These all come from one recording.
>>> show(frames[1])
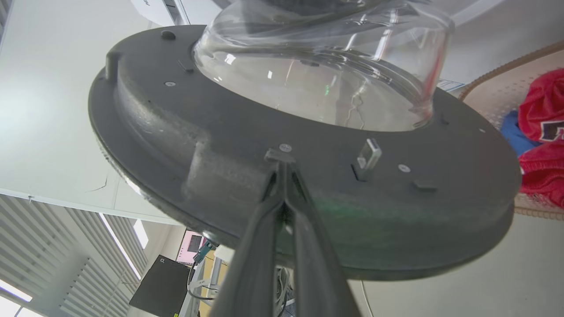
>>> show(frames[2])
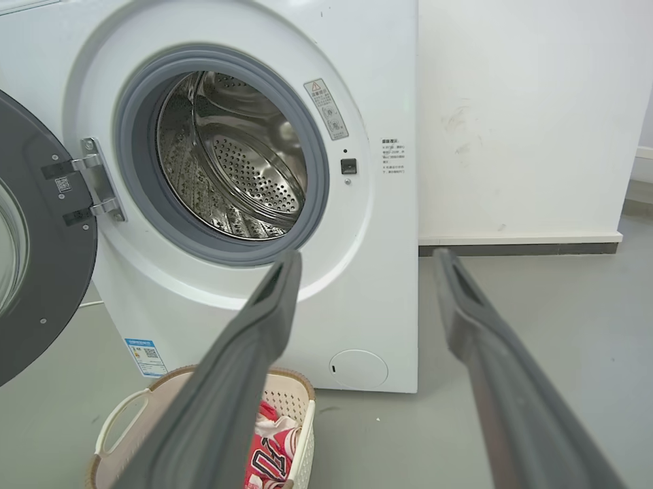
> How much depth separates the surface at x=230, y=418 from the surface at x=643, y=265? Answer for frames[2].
866 mm.
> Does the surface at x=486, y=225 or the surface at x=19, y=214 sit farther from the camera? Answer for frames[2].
The surface at x=486, y=225.
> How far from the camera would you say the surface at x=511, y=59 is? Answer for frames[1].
415 mm.
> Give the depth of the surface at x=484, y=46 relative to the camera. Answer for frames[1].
401 mm.
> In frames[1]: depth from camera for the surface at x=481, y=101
432 mm.
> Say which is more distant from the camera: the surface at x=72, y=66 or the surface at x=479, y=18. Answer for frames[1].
The surface at x=72, y=66.
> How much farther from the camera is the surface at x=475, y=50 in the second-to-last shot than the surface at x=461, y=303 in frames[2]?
334 mm.
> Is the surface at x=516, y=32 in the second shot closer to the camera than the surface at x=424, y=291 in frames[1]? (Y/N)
N.
